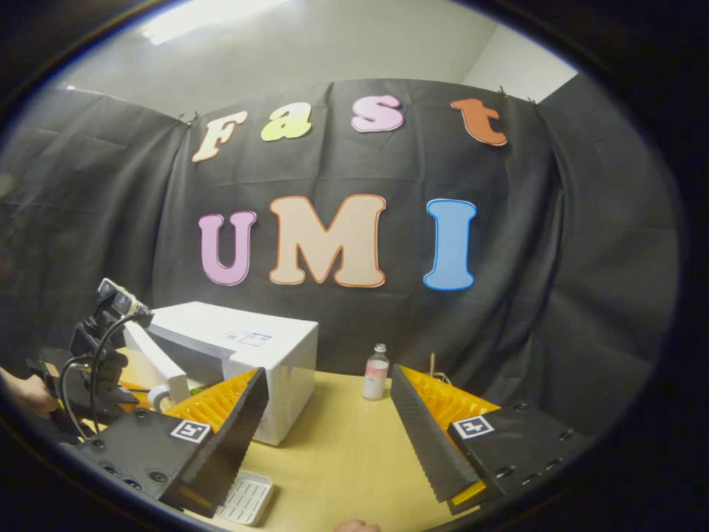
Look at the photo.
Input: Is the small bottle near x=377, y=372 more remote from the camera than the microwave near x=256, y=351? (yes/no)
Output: Yes.
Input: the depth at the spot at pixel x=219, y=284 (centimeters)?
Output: Roughly 77.5 centimeters.
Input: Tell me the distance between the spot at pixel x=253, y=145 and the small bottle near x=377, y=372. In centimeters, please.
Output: Roughly 101.1 centimeters.
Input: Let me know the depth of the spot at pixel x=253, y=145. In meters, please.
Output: Roughly 0.782 meters.
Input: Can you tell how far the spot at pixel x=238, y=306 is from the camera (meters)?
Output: Roughly 0.760 meters.
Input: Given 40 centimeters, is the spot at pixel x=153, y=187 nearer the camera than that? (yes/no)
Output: No.
